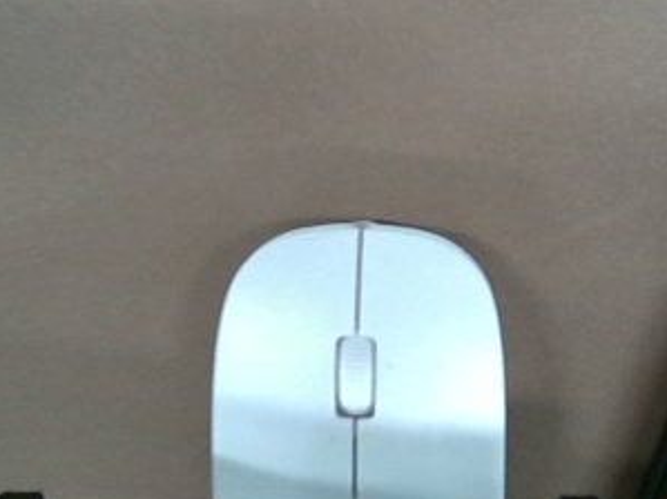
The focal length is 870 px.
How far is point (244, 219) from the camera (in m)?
0.18
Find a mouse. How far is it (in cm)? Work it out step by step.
Location: (360, 355)
Endpoints: (213, 467), (503, 467)
Apparent span = 503 - 213 = 290 px
True span ~ 5.5 cm
Depth = focal length * true span / apparent span = 870 * 5.5 / 290 = 16.5 cm
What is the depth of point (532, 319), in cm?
17.6
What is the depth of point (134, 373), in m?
0.19
